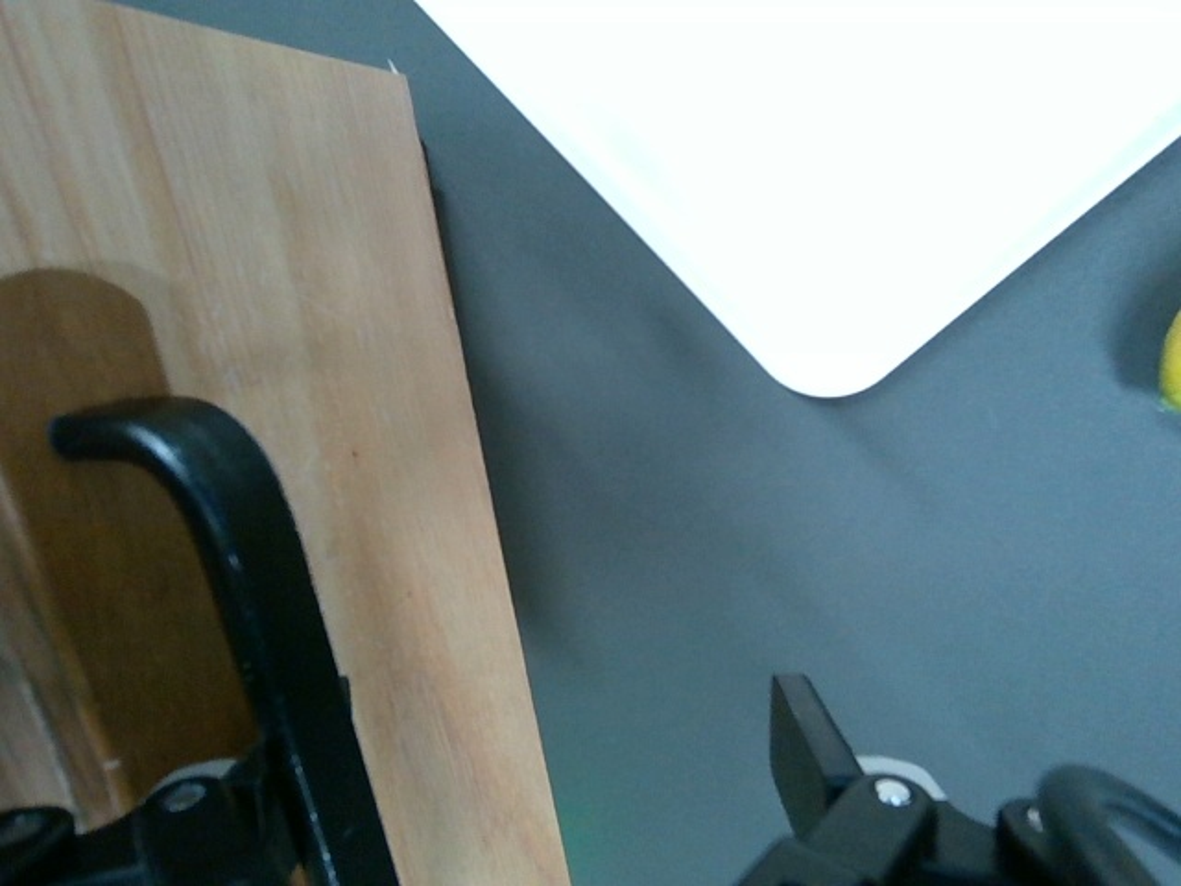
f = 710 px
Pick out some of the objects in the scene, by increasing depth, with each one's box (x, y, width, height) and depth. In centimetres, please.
wooden board: [0, 0, 568, 886], 17.8 cm
white rectangular board: [419, 0, 762, 397], 29.7 cm

